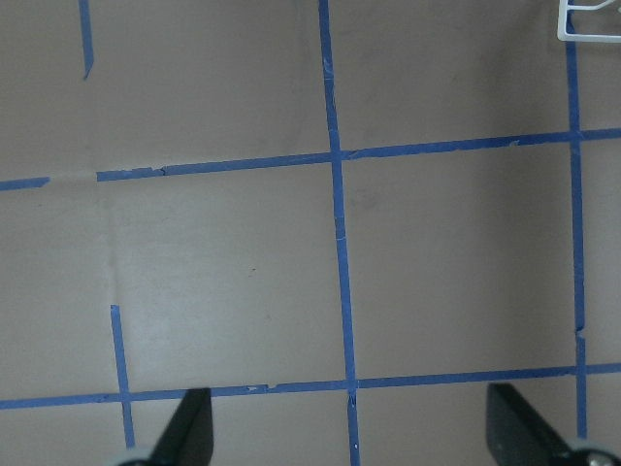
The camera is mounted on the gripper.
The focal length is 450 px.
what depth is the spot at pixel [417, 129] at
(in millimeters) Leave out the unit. 456
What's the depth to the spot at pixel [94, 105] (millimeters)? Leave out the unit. 470
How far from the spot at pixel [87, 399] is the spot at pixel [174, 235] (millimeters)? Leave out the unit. 210
